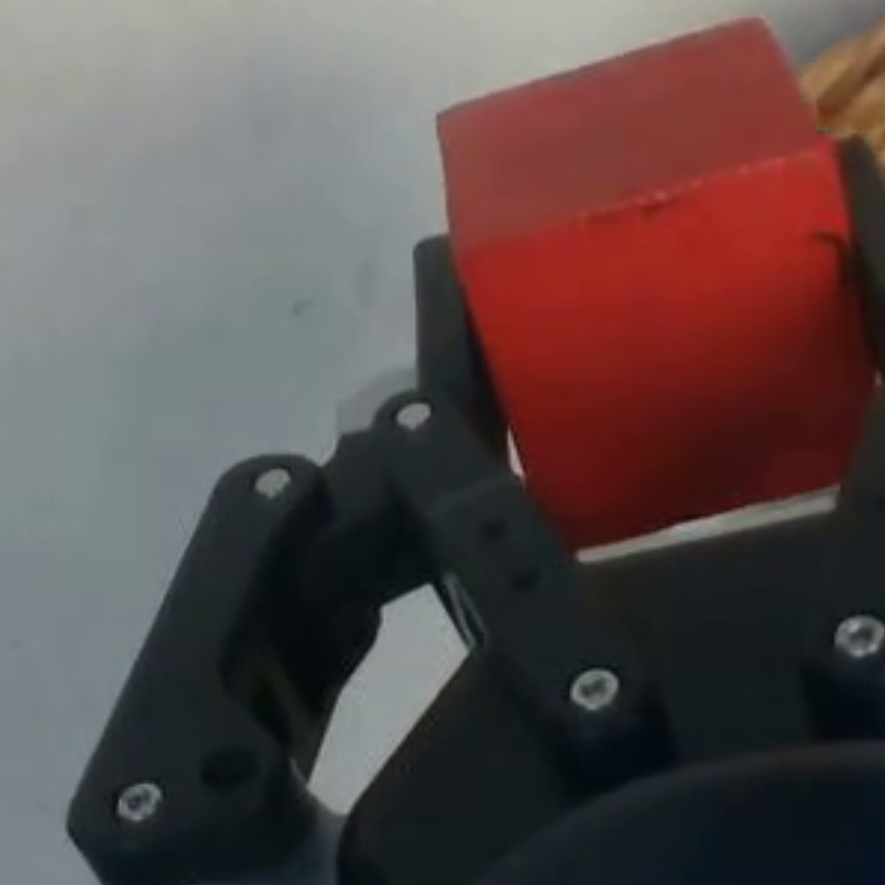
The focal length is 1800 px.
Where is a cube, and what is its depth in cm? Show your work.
Location: (651, 250)
Edge pixels: (479, 334), (855, 236)
Apparent size = √((855 − 479)² + (334 − 236)²) = 389 px
Physical size ≈ 4.2 cm
Depth = focal length × physical size ÷ apparent size = 1800 × 4.2 ÷ 389 = 19.4 cm
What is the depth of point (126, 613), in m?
0.44
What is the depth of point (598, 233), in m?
0.20
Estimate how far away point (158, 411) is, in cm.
41.5
